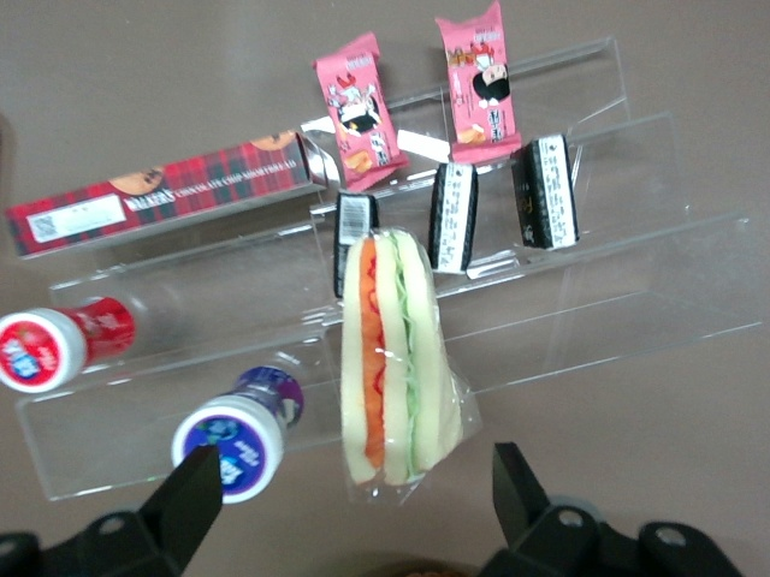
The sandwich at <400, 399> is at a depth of 9.2 inches.
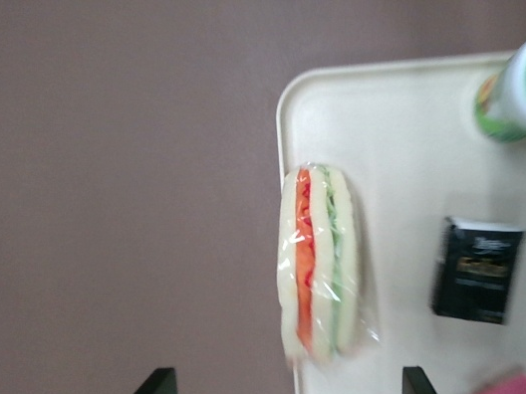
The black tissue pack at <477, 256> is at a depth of 10.5 inches.
